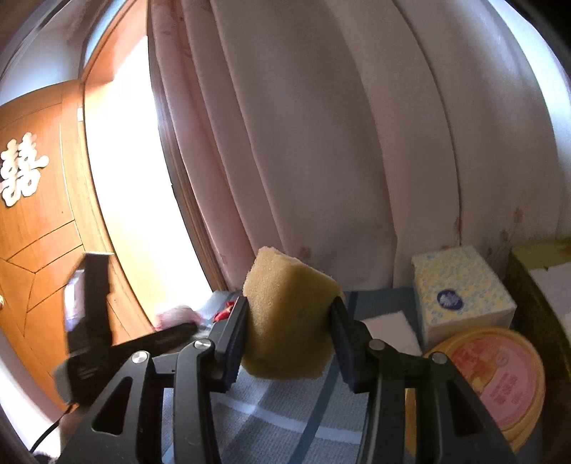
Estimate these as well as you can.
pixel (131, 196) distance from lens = 75.9 centimetres
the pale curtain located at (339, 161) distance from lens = 23.4 centimetres
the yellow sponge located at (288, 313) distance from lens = 10.2 centimetres
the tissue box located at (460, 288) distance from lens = 15.6 centimetres
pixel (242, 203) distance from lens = 28.8 centimetres
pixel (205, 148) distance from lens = 27.3 centimetres
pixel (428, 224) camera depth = 22.8 centimetres
